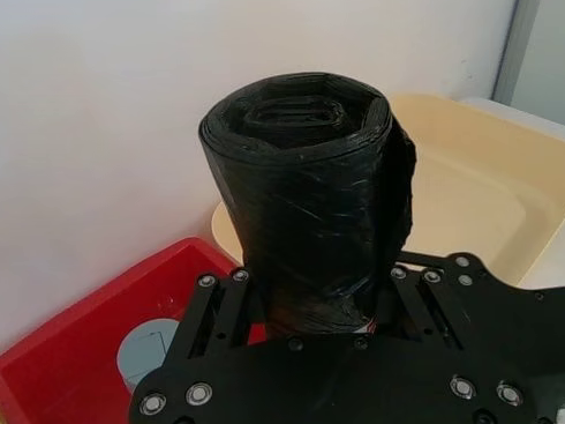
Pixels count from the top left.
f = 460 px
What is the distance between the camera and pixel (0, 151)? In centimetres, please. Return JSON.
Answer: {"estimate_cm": 28.5}
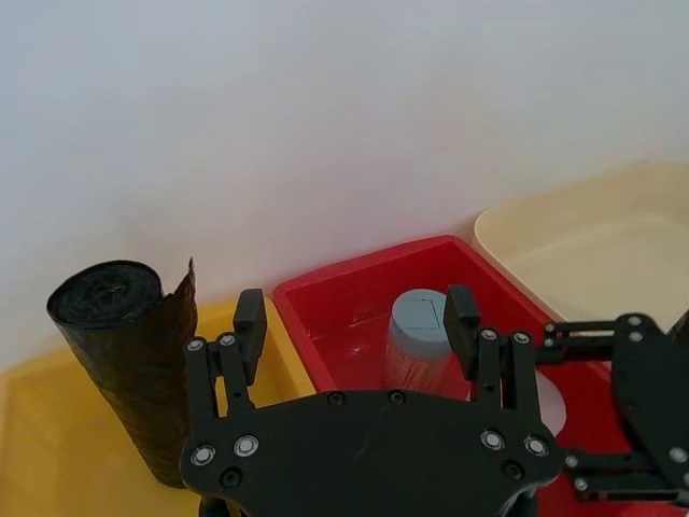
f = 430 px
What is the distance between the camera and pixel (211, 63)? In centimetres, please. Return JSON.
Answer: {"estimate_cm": 24.1}
